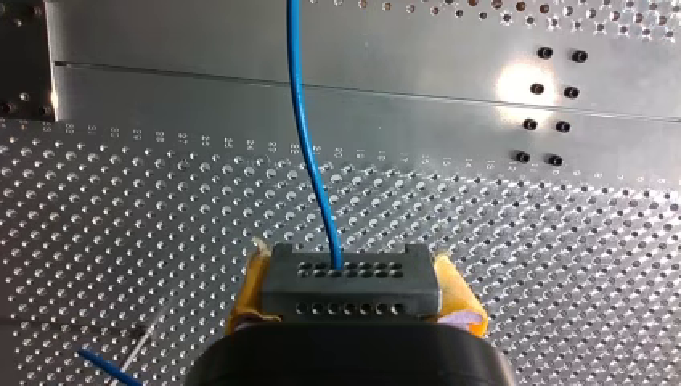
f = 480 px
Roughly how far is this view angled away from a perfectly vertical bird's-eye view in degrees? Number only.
17
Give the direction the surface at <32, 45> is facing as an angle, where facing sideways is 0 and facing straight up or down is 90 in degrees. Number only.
89
